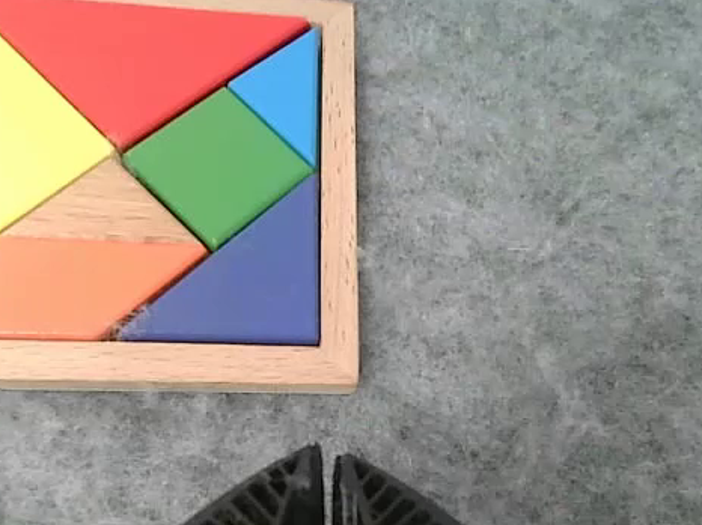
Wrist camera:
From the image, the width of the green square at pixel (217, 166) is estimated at 0.036 metres.
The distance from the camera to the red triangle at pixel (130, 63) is 0.188 metres.
